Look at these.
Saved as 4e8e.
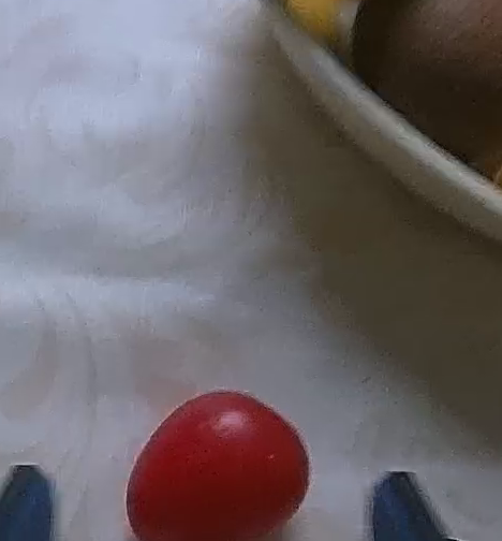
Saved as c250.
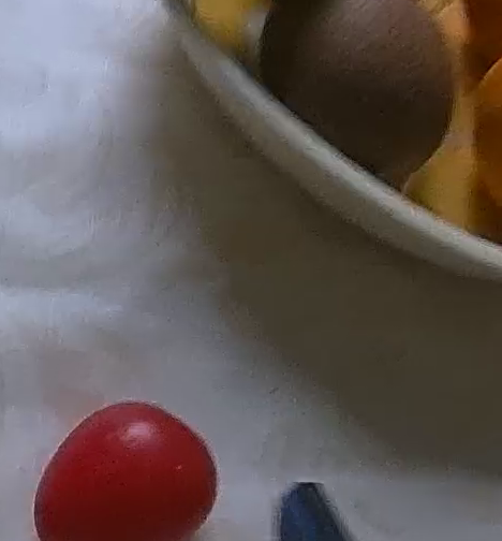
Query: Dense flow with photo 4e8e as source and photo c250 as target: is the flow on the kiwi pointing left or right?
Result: left
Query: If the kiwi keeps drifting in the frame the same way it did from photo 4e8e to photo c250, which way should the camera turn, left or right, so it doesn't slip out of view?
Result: left
